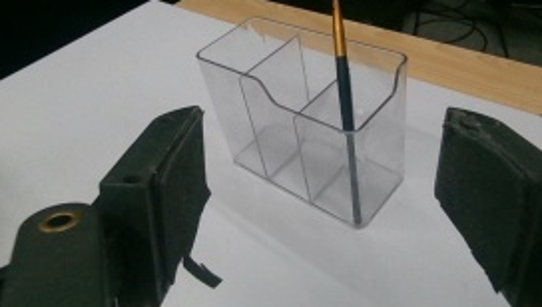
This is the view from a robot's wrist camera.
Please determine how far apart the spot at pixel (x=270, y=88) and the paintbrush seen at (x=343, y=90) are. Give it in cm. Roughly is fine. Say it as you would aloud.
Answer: Five centimetres.
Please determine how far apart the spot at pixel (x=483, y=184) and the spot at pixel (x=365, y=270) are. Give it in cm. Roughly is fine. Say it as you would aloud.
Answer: Twenty centimetres.
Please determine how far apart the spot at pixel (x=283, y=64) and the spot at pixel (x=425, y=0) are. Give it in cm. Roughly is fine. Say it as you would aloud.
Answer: One hundred eighty-five centimetres.
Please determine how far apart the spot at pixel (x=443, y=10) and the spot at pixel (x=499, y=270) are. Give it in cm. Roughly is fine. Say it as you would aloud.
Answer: One hundred ninety-nine centimetres.
